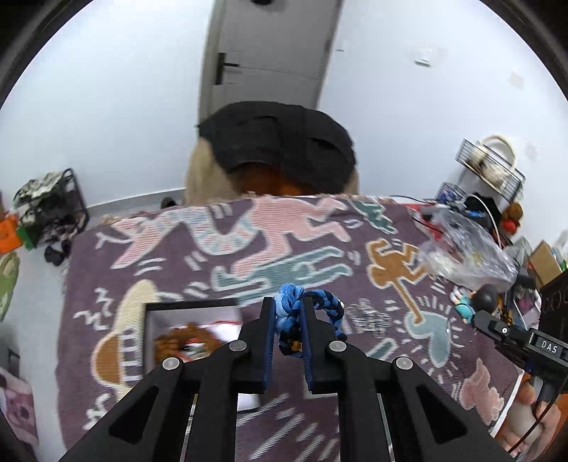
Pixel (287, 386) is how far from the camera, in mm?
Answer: That's 212 mm.
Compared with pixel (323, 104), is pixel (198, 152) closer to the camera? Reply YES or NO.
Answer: YES
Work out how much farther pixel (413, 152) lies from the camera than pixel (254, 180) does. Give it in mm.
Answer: Close to 278 mm.
